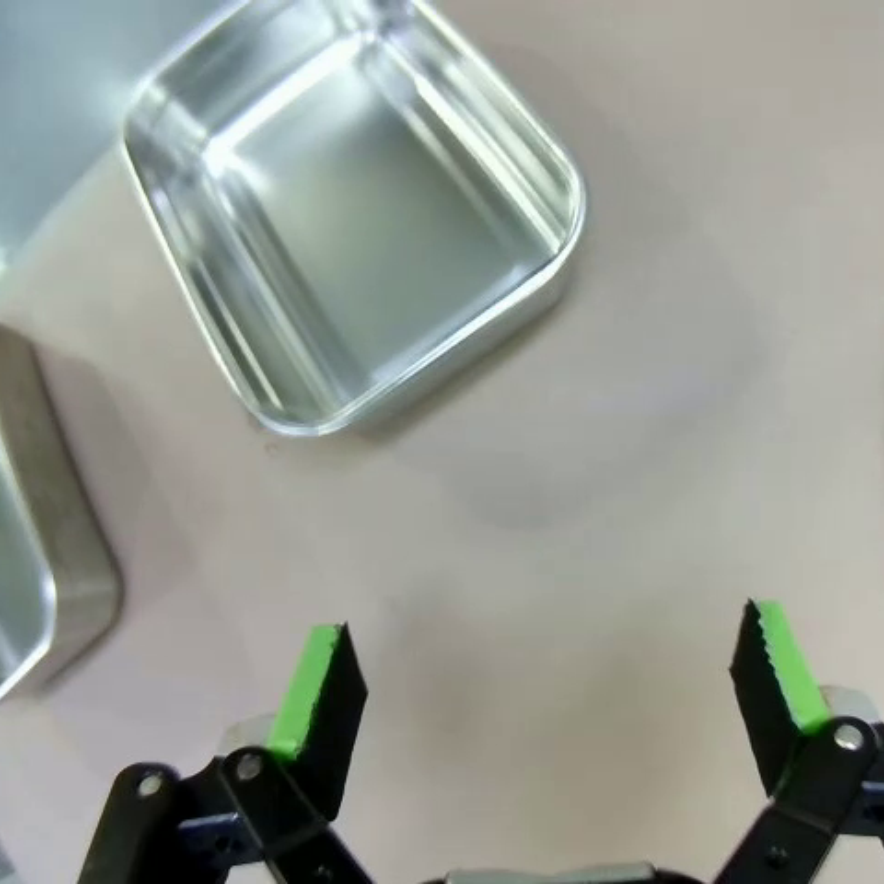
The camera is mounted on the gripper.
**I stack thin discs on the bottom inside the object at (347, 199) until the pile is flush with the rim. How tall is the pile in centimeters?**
5.4

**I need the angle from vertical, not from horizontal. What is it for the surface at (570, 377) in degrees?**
90

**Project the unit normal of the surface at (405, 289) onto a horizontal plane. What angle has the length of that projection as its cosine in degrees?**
89

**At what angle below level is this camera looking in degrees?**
75

